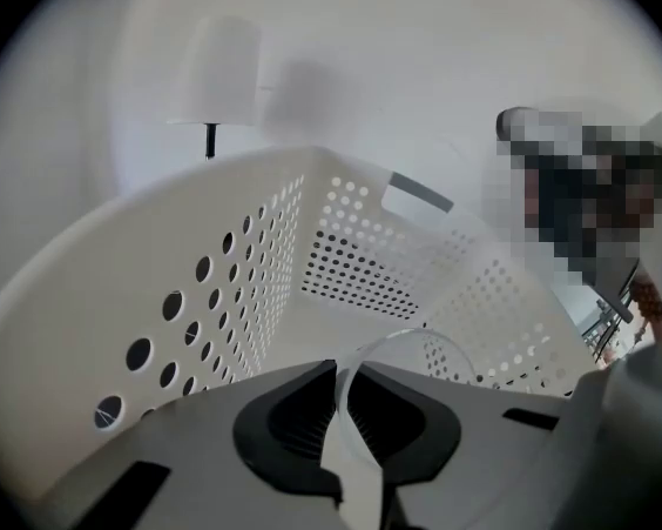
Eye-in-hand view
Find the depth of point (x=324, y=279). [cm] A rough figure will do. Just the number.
26

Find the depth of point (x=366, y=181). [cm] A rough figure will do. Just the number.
17

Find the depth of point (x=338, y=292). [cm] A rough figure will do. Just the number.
27

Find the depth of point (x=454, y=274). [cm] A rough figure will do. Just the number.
21

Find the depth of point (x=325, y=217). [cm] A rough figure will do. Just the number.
21

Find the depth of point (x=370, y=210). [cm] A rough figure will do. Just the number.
19

